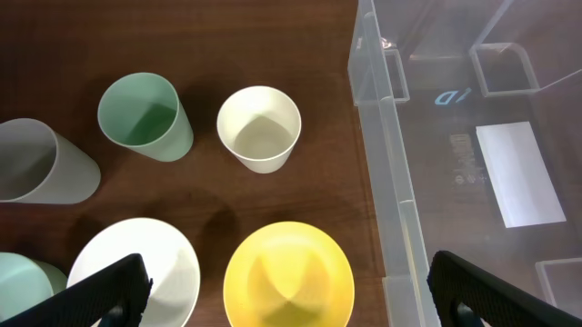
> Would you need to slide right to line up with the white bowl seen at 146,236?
nope
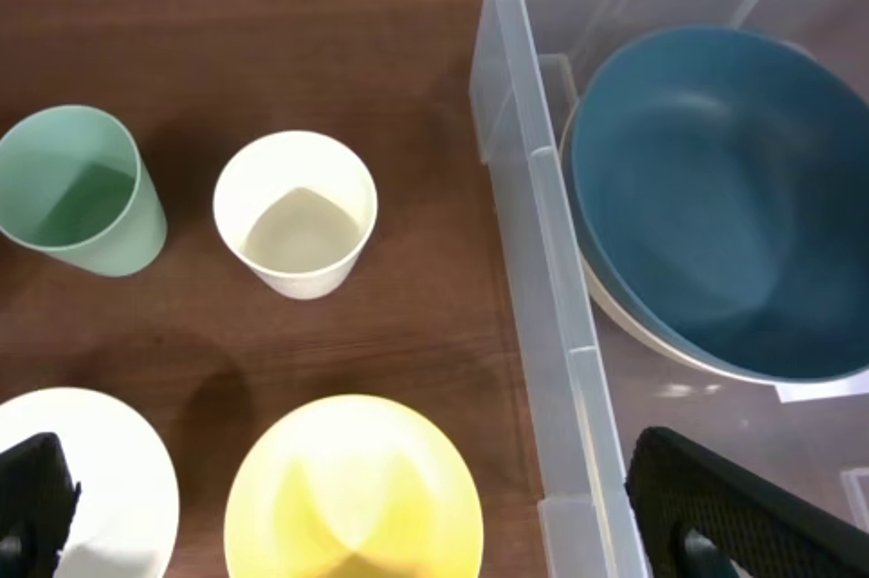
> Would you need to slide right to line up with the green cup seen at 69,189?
nope
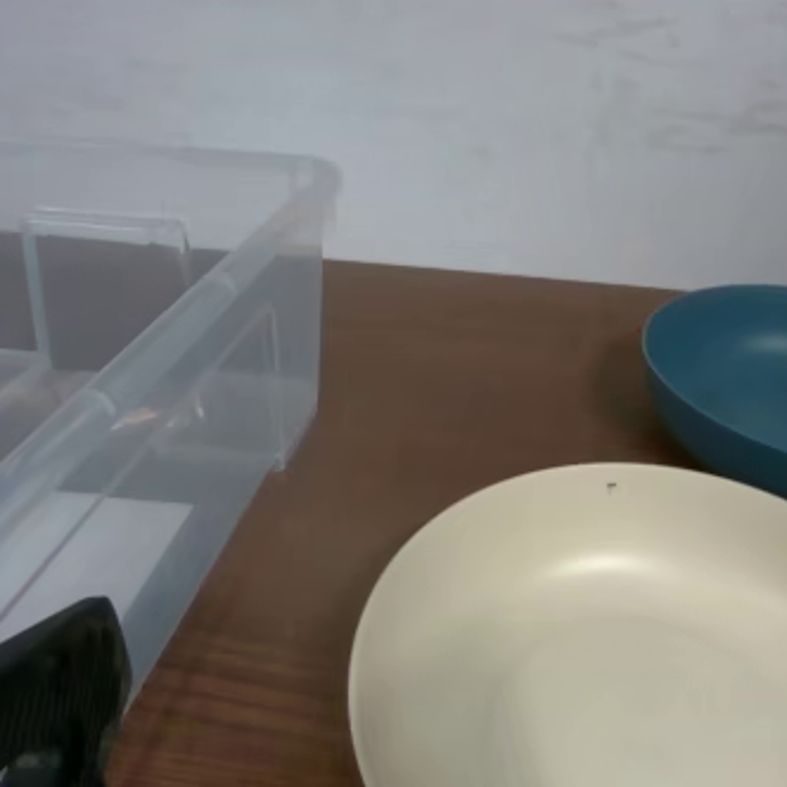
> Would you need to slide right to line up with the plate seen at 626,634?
yep
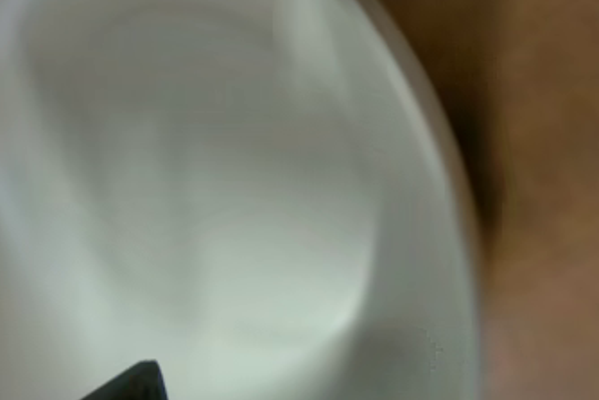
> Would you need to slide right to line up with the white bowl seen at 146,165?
nope
